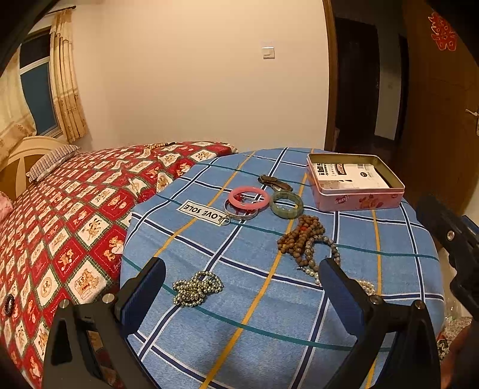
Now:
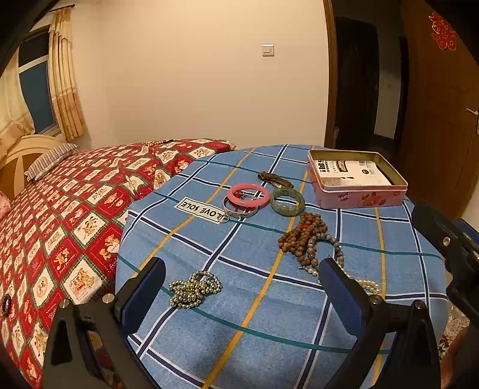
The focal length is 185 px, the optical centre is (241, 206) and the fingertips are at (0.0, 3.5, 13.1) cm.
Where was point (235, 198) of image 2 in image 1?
[235, 201]
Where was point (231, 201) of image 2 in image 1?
[232, 204]
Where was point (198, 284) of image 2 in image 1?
[201, 283]
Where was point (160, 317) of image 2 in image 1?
[164, 315]
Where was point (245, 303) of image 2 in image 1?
[245, 302]
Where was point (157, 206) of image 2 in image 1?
[160, 209]
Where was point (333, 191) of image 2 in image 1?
[331, 194]
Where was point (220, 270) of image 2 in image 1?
[221, 270]
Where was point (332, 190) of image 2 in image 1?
[330, 193]
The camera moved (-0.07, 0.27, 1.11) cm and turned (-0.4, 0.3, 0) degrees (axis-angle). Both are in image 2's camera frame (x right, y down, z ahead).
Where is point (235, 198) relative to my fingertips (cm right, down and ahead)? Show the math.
Match in image 1: (235, 201)
Lens distortion: small
Without the rotation = (235, 201) rotated by (0.4, -0.3, 0) degrees = (234, 200)
Shift in y = 200 - 198 = 2 px, too small to triangulate
Estimated depth ~ 32.4 cm
Right of the camera = (x - centre x) * depth / focal length = (235 - 241) * 32.4 / 185 = -1.1 cm
Down from the camera = (y - centre y) * depth / focal length = (198 - 206) * 32.4 / 185 = -1.4 cm
From the fingertips = (right, down, depth) - fingertips = (-1.1, -1.4, 32.4) - (0.0, 3.5, 13.1) = (-1.1, -4.9, 19.3) cm
Between the fingers? no
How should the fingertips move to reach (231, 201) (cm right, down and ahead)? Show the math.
Match in image 1: (232, 204)
Lens distortion: small
Without the rotation = (232, 204) rotated by (0.4, -0.3, 0) degrees = (231, 203)
Shift in y = 203 - 201 = 2 px, too small to triangulate
Estimated depth ~ 32.6 cm
Right of the camera = (x - centre x) * depth / focal length = (231 - 241) * 32.6 / 185 = -1.8 cm
Down from the camera = (y - centre y) * depth / focal length = (201 - 206) * 32.6 / 185 = -0.9 cm
From the fingertips = (right, down, depth) - fingertips = (-1.8, -0.9, 32.6) - (0.0, 3.5, 13.1) = (-1.8, -4.4, 19.5) cm
Between the fingers? no
